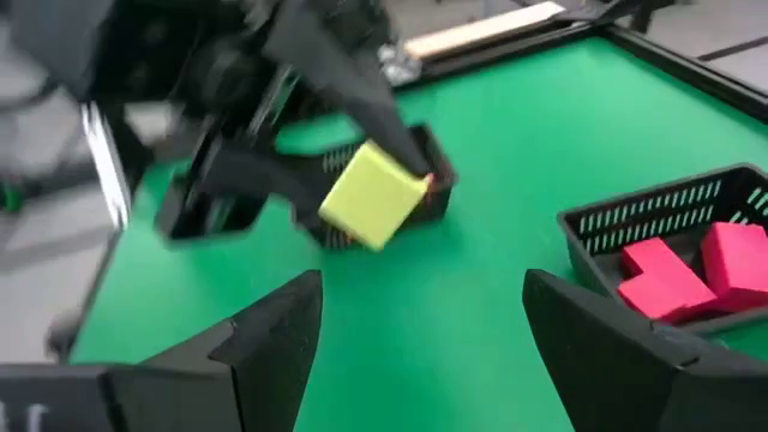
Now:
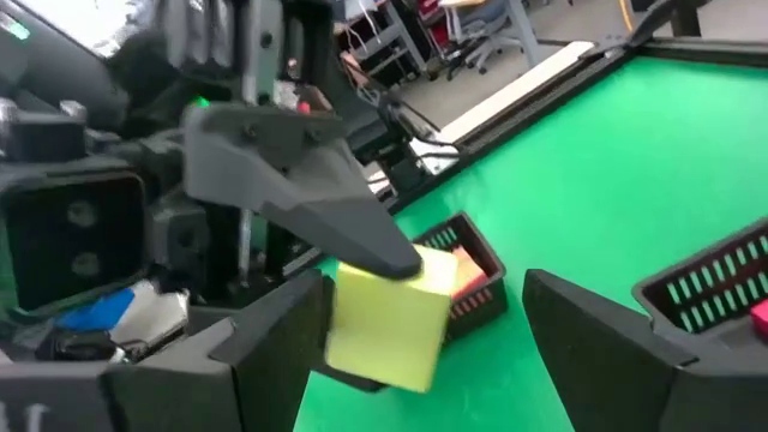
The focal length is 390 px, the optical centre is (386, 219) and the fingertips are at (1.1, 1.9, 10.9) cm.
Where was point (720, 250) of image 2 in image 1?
[623, 201]
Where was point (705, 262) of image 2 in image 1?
[611, 207]
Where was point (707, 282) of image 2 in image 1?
[605, 222]
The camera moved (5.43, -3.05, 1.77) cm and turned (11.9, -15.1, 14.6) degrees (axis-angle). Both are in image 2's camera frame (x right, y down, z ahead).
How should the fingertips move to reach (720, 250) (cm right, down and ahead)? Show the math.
In image 1: (623, 201)
Lens distortion: small
Corrected for the turn = (623, 201) rotated by (-11.9, 15.1, -14.6) degrees = (787, 199)
Disparity in x = 787 - 720 = 67 px
Pixels from centre = 787 - 386 = 401 px
Depth = (focal length × move right - pixels from centre × move ahead) / disparity = (390 × 5.43 - 401 × 1.77) / 67 = (2117.7 - 709.77) / 67 = 1407.93 / 67 = 21.0 cm
Right of the camera ≈ 18.2 cm
Down from the camera ≈ 1.7 cm
From the fingertips = (right, down, depth) - fingertips = (18.2, 1.7, 21.0) - (1.1, 1.9, 10.9) = (17.1, -0.2, 10.1) cm
Between the fingers? no
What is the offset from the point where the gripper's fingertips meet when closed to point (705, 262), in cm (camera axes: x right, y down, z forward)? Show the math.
In image 1: (611, 207)
Lens distortion: small
Corrected for the turn = (611, 207) rotated by (-11.9, 15.1, -14.6) degrees = (773, 210)
Disparity in x = 773 - 705 = 68 px
Pixels from centre = 773 - 386 = 387 px
Depth = (focal length × move right - pixels from centre × move ahead) / disparity = (390 × 5.43 - 387 × 1.77) / 68 = (2117.7 - 684.99) / 68 = 1432.71 / 68 = 21.1 cm
Right of the camera ≈ 17.4 cm
Down from the camera ≈ 2.3 cm
From the fingertips = (right, down, depth) - fingertips = (17.4, 2.3, 21.1) - (1.1, 1.9, 10.9) = (16.3, 0.4, 10.2) cm
Between the fingers? no
